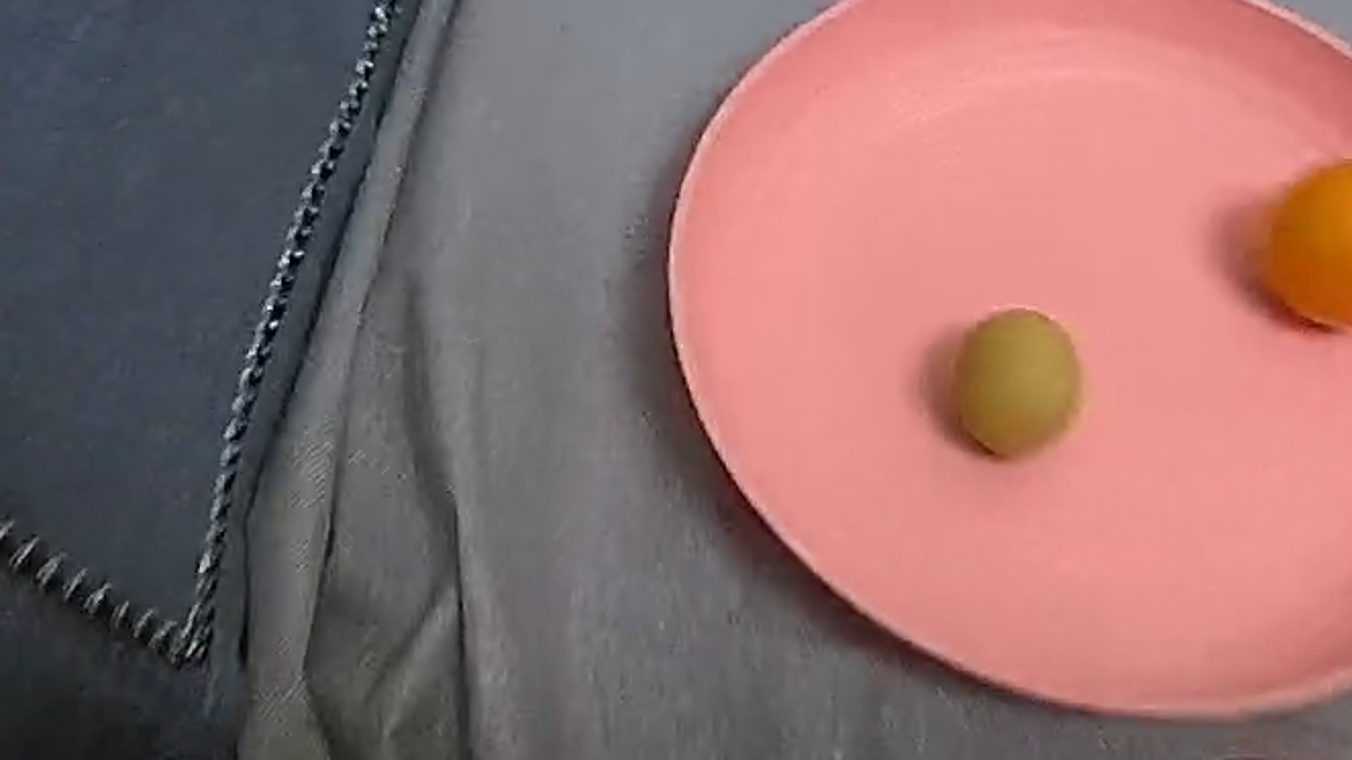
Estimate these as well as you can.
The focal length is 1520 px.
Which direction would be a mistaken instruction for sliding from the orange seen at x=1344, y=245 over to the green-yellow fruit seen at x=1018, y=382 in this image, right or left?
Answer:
right
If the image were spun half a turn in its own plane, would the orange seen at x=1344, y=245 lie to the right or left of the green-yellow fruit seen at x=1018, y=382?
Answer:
left
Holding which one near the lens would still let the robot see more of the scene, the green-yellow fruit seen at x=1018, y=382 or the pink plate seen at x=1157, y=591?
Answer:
the green-yellow fruit
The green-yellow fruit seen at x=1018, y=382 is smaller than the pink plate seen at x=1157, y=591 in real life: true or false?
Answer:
true
